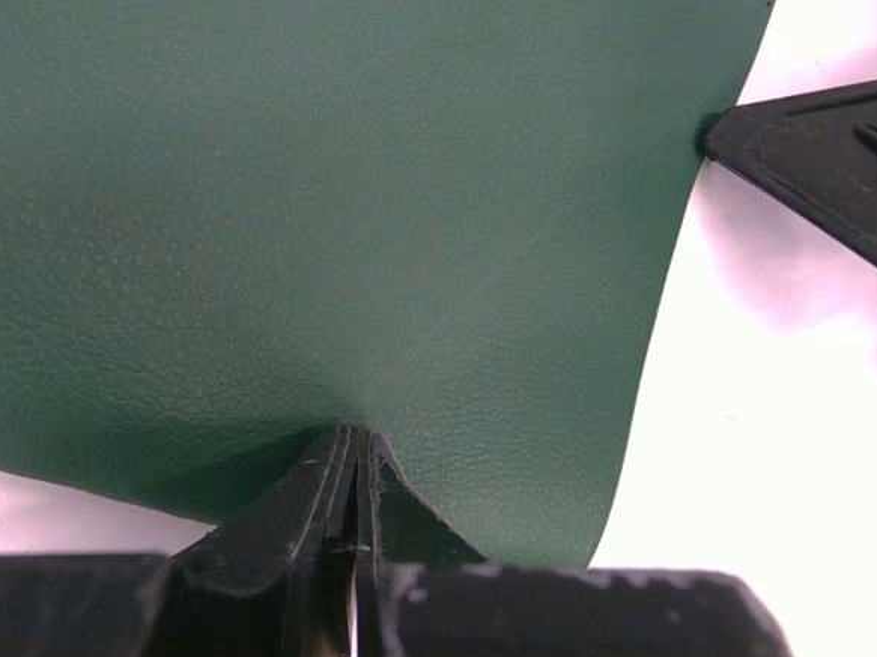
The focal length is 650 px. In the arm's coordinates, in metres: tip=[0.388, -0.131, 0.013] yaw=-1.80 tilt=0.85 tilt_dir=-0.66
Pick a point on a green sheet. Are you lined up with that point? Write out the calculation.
Green sheet: at (184, 224)
Where the gripper would land if it went straight down: (352, 437)
Offset right in the picture ≈ -0.037 m
Offset up in the picture ≈ 0.047 m
Picture right, in the arm's axes = (cos(yaw), sin(yaw)) = (cos(-1.80), sin(-1.80)) = (-0.227, -0.974)
Picture up, in the arm's axes = (-sin(yaw), cos(yaw)) = (0.974, -0.227)
Move = offset right × picture right + offset up × picture up = -0.037 × (-0.227, -0.974) + 0.047 × (0.974, -0.227) = (0.054, 0.025) m
Target = tip + move = (0.388, -0.131) + (0.054, 0.025) = (0.442, -0.106) m
Length of the move = √(0.054² + 0.025²) = 0.060 m
Lined up (within 0.02 m)? 0.060 ≥ 0.02, so no
